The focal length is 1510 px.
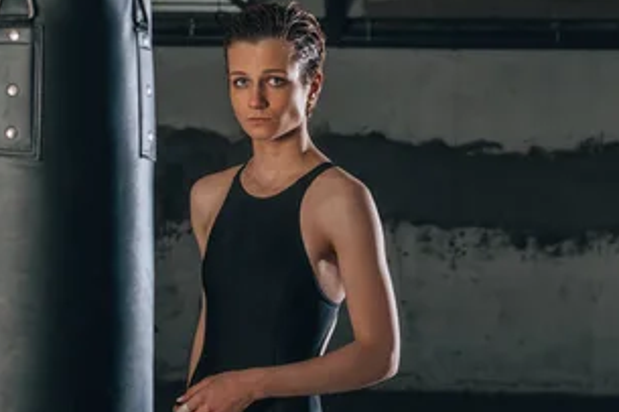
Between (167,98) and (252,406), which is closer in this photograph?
(252,406)

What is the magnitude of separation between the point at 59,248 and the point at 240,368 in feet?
1.40

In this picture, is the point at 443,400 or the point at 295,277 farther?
the point at 443,400

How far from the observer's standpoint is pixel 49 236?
287cm

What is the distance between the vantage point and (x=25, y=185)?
9.38 ft

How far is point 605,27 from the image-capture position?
30.3 ft

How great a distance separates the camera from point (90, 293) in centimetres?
290

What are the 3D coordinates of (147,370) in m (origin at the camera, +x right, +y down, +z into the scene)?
(-0.33, 0.33, 3.05)

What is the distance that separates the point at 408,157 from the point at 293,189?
22.6 feet

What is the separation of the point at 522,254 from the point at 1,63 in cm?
715

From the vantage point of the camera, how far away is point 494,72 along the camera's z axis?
975cm

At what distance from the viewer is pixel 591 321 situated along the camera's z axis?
9696 mm

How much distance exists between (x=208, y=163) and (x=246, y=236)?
6.84 metres

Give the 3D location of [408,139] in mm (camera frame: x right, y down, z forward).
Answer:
(638, -432, 9786)

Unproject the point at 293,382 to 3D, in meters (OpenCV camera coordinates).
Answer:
(-0.03, 0.33, 2.84)

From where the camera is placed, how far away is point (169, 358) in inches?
387

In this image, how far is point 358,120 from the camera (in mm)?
9793

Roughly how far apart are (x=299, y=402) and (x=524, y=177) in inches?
275

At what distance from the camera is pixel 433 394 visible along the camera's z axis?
9.64 m

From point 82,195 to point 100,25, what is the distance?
34cm

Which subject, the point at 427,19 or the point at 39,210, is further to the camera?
the point at 427,19
